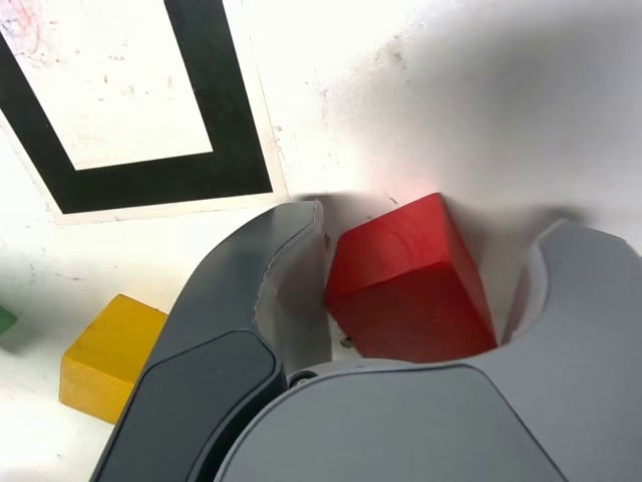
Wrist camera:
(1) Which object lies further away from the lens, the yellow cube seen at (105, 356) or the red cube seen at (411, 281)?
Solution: The yellow cube
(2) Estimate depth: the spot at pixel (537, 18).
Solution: 10.4 cm
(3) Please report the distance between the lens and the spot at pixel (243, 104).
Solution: 13.0 cm
